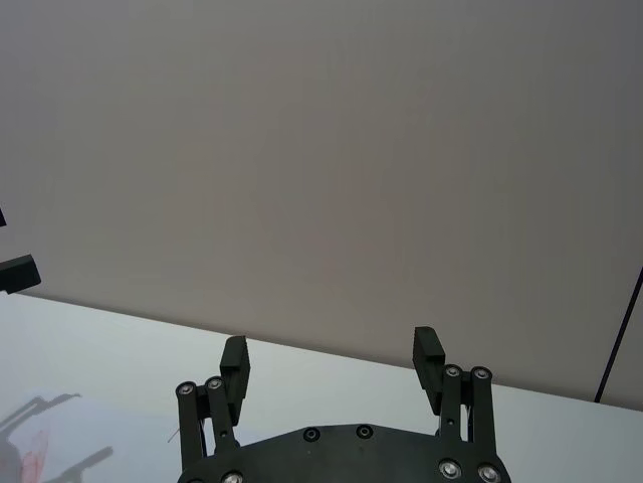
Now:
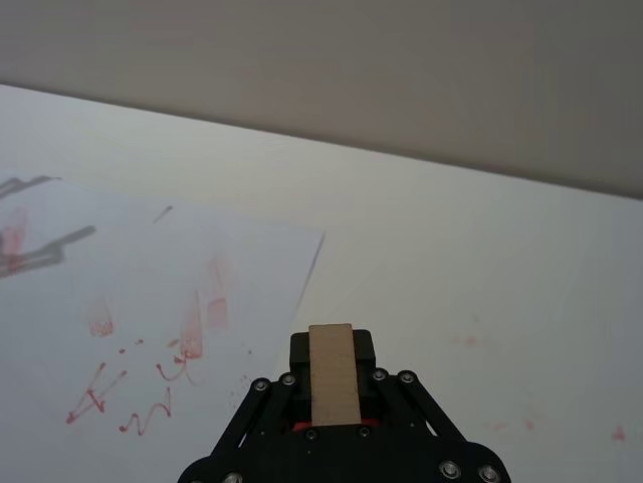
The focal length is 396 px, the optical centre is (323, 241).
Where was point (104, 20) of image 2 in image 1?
[135, 257]
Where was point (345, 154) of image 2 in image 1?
[330, 362]
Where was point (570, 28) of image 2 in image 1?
[490, 276]
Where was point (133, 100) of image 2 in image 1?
[146, 313]
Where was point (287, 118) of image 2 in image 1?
[280, 330]
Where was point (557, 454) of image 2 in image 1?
out of view
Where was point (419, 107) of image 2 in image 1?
[388, 324]
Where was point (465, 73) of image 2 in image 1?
[421, 302]
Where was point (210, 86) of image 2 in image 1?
[216, 304]
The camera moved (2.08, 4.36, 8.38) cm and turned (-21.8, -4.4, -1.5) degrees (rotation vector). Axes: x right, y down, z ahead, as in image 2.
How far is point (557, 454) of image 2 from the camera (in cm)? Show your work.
Match in image 1: out of view, so can't triangulate
Estimated depth ≈ 20.1 cm
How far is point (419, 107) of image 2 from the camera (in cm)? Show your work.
Match in image 1: (388, 324)
Lens distortion: small
Corrected for the turn = (388, 324) rotated by (21.8, 4.4, 1.5) degrees = (419, 174)
Shift in y = 174 − 107 = 67 px
Pixels from centre = 174 − 241 = -67 px
Depth = (focal length × move down − pixels from centre × move ahead) / shift = (396 × 4.36 − (-67) × 8.38) / 67 = (1726.56 − (-561.46)) / 67 = 2288.02 / 67 = 34.1 cm
